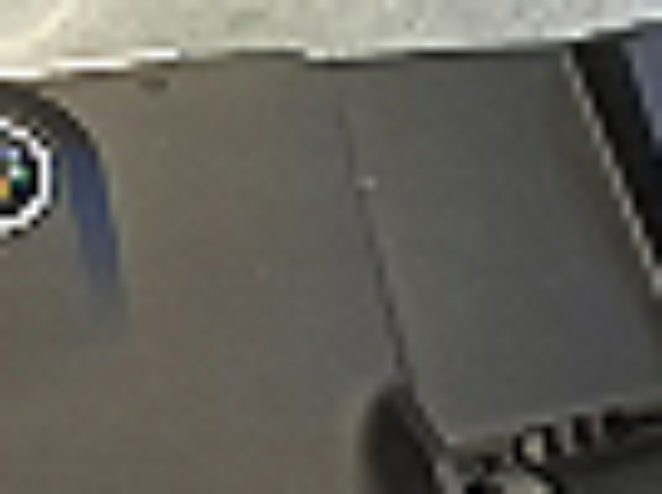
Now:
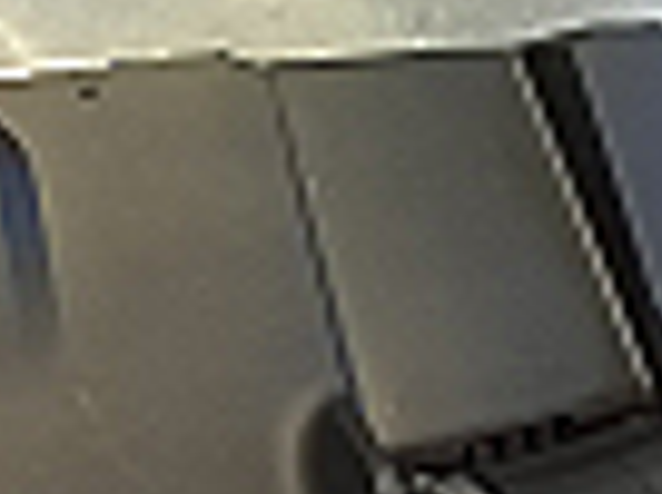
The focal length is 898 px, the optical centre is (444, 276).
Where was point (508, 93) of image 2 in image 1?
[558, 88]
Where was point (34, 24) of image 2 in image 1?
[88, 19]
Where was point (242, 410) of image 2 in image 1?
[303, 397]
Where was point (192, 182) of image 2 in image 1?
[255, 174]
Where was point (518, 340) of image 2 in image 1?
[570, 334]
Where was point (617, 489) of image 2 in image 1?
out of view
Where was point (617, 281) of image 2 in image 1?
out of view
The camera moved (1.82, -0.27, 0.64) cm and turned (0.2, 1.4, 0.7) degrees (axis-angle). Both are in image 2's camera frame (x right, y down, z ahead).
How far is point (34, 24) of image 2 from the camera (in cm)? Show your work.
Same point in image 1: (88, 19)
Lens distortion: small
Corrected for the turn = (88, 19) rotated by (-0.2, -1.4, -0.7) degrees = (60, 24)
Shift in x = 60 − 34 = 26 px
Pixels from centre = 60 − 444 = -384 px
Depth = (focal length × move right − pixels from centre × move ahead) ÷ shift = (898 × 1.82 − (-384) × 0.64) ÷ 26 = (1634.36 − (-245.76)) ÷ 26 = 1880.12 ÷ 26 = 72.3 cm
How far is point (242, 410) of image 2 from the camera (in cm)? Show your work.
Same point in image 1: (303, 397)
Lens distortion: small
Corrected for the turn = (303, 397) rotated by (-0.2, -1.4, -0.7) degrees = (282, 403)
Shift in x = 282 − 242 = 40 px
Pixels from centre = 282 − 444 = -162 px
Depth = (focal length × move right − pixels from centre × move ahead) ÷ shift = (898 × 1.82 − (-162) × 0.64) ÷ 40 = (1634.36 − (-103.68)) ÷ 40 = 1738.04 ÷ 40 = 43.5 cm
